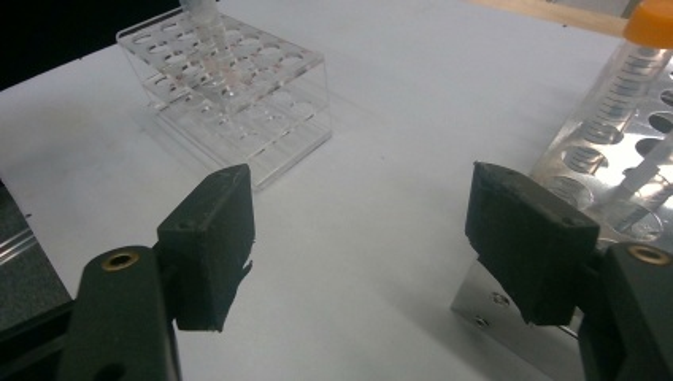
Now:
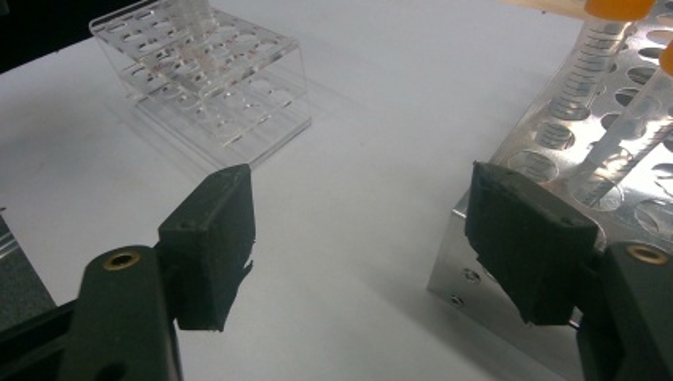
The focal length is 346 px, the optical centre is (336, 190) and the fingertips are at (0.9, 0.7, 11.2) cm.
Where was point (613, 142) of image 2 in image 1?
[650, 169]
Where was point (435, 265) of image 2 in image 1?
[462, 287]
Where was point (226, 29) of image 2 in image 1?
[250, 42]
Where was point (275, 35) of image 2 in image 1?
[300, 49]
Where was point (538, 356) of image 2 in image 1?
out of view
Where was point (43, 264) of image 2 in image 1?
[65, 268]
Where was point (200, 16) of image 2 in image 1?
[225, 28]
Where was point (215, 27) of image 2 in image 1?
[239, 40]
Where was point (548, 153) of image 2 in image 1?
[581, 178]
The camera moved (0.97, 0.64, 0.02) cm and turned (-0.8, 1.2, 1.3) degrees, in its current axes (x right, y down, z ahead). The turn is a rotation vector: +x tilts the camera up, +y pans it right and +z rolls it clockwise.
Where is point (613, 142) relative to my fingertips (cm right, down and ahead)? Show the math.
Match in image 1: (650, 169)
Lens distortion: small
Corrected for the turn = (650, 169) rotated by (0.8, -1.2, -1.3) degrees = (637, 158)
Parallax in x = 637 - 613 = 24 px
Pixels from centre = 637 - 336 = 301 px
Depth = (focal length × move right - pixels from centre × move ahead) / parallax = (346 × 0.97 - 301 × 0.02) / 24 = (335.62 - 6.02) / 24 = 329.6 / 24 = 13.7 cm
Right of the camera ≈ 11.1 cm
Down from the camera ≈ -1.9 cm
From the fingertips = (right, down, depth) - fingertips = (11.1, -1.9, 13.7) - (0.9, 0.7, 11.2) = (10.2, -2.6, 2.5) cm
Between the fingers? no
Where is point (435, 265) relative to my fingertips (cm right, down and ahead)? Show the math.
Match in image 1: (462, 287)
Lens distortion: small
Corrected for the turn = (462, 287) rotated by (0.8, -1.2, -1.3) degrees = (455, 278)
Parallax in x = 455 - 435 = 20 px
Pixels from centre = 455 - 336 = 119 px
Depth = (focal length × move right - pixels from centre × move ahead) / parallax = (346 × 0.97 - 119 × 0.02) / 20 = (335.62 - 2.38) / 20 = 333.24 / 20 = 16.7 cm
Right of the camera = (x - centre x) × depth / focal length = (435 - 336) × 16.7 / 346 = 4.8 cm
Down from the camera = (y - centre y) × depth / focal length = (265 - 190) × 16.7 / 346 = 3.6 cm
From the fingertips = (right, down, depth) - fingertips = (4.8, 3.6, 16.7) - (0.9, 0.7, 11.2) = (3.9, 2.9, 5.5) cm
Between the fingers? no
